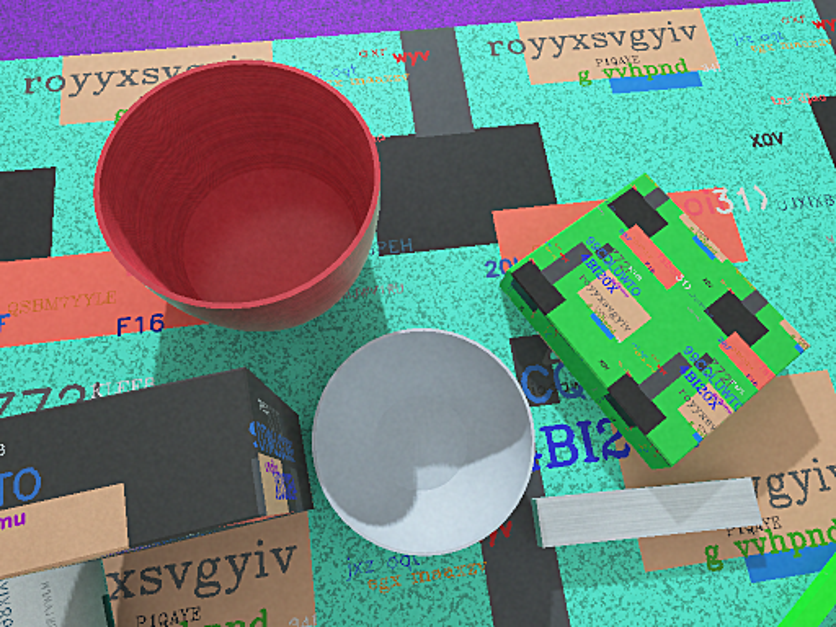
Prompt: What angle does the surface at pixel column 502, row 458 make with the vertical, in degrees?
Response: 47

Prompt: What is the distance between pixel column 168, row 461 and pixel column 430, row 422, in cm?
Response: 13

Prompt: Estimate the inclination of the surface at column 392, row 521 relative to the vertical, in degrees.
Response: 47

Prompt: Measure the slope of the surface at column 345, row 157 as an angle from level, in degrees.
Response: 80

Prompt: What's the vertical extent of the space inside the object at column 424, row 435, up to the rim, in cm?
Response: 3

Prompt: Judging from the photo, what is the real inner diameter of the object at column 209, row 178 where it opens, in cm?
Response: 11

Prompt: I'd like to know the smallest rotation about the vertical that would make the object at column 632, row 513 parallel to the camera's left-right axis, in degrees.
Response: 5

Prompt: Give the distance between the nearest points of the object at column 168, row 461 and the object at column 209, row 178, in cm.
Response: 3

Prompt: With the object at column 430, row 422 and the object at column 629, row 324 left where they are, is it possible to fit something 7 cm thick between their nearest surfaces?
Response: no

